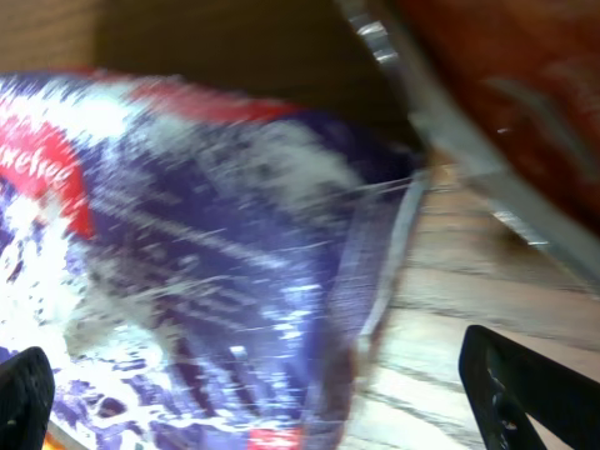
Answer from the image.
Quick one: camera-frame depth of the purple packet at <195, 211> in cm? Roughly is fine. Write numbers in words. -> Nine centimetres.
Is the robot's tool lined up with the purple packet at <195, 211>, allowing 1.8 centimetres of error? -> Nope.
